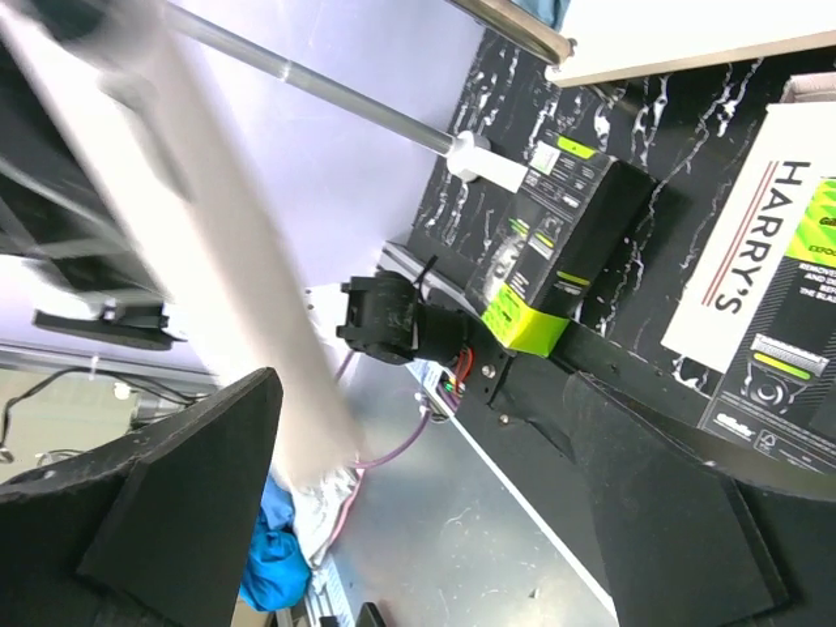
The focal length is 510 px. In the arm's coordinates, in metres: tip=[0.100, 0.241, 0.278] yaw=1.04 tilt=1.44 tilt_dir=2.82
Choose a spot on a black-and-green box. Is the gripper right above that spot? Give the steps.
Black-and-green box: at (572, 208)
Spot straight below the gripper: (792, 455)
Offset right in the picture ≈ -0.101 m
Offset up in the picture ≈ 0.217 m
Picture right, in the arm's axes = (cos(yaw), sin(yaw)) = (cos(1.04), sin(1.04)) = (0.506, 0.862)
Picture up, in the arm's axes = (-sin(yaw), cos(yaw)) = (-0.862, 0.506)
Move = offset right × picture right + offset up × picture up = -0.101 × (0.506, 0.862) + 0.217 × (-0.862, 0.506) = (-0.238, 0.023) m
New position = tip + move = (0.100, 0.241) + (-0.238, 0.023) = (-0.138, 0.264) m
Length of the move = √((-0.238)² + 0.023²) = 0.239 m
Lined up (within 0.02 m)? 0.239 ≥ 0.02, so no
